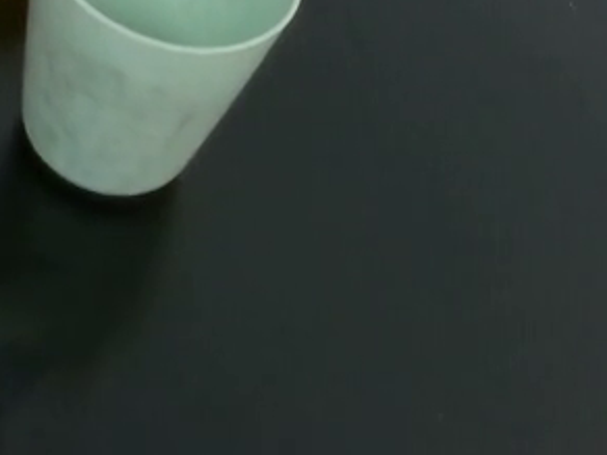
[request] Between point (404, 98) and point (55, 192), which is further from where the shot was taken?
[reply] point (404, 98)
[request] Between point (587, 204) and point (248, 337), which is further from where the shot was taken?
[reply] point (587, 204)
[request] Between point (377, 275) and point (547, 140), which is further from where the shot was taken?
[reply] point (547, 140)
[request] Please tell me the depth of point (441, 381) as seen from the camera. (Unit: centimetres) Leave out the unit.
[reply] 43.4
